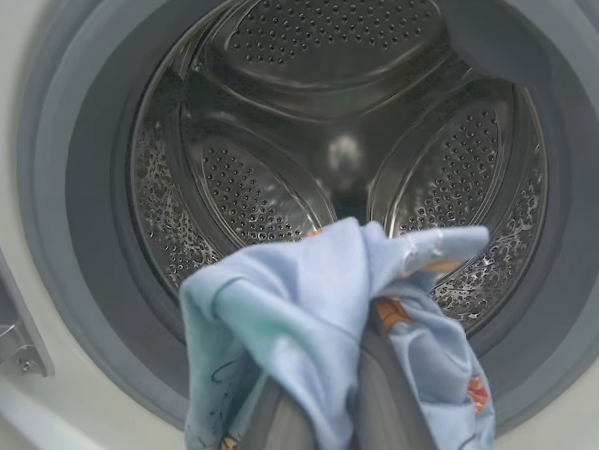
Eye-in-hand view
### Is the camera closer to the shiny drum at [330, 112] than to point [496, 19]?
nope

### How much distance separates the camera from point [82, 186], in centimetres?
19.8

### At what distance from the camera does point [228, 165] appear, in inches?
21.2

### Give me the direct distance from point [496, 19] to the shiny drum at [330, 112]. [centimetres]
33.0

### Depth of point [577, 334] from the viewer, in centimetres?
18.9

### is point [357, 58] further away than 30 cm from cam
yep

